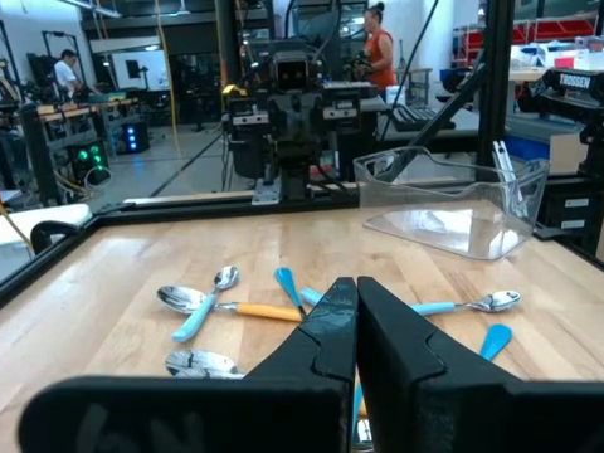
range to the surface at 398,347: 69 millimetres
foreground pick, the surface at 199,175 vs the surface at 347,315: the surface at 347,315
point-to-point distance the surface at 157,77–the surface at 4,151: 1663 millimetres
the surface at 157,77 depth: 4493 millimetres
